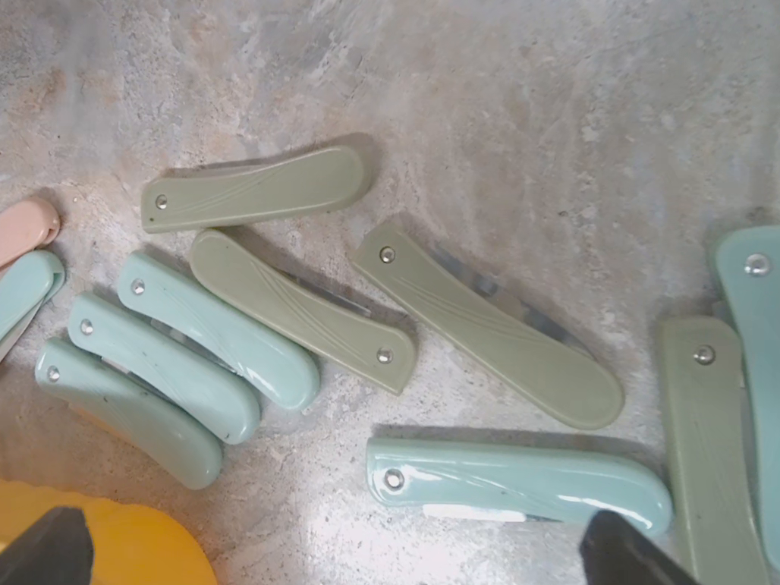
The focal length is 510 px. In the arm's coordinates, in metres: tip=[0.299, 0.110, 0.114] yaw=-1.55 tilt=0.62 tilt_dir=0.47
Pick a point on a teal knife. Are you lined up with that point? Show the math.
Teal knife: at (460, 479)
Where the gripper would land if lowered vertically: (413, 406)
Offset right in the image ≈ 0.018 m
Offset up in the image ≈ -0.019 m
Image right, in the arm's axes = (cos(yaw), sin(yaw)) = (cos(-1.55), sin(-1.55)) = (0.021, -1.000)
Image up, in the arm's axes = (-sin(yaw), cos(yaw)) = (1.000, 0.021)
Move = offset right × image right + offset up × image up = 0.018 × (0.021, -1.000) + (-0.019) × (1.000, 0.021) = (-0.019, -0.018) m
Goal = tip + move = (0.299, 0.110) + (-0.019, -0.018) = (0.280, 0.092) m
Length of the move = √((-0.019)² + (-0.018)²) = 0.026 m
Lined up (within 0.02 m)? 0.026 ≥ 0.02, so no
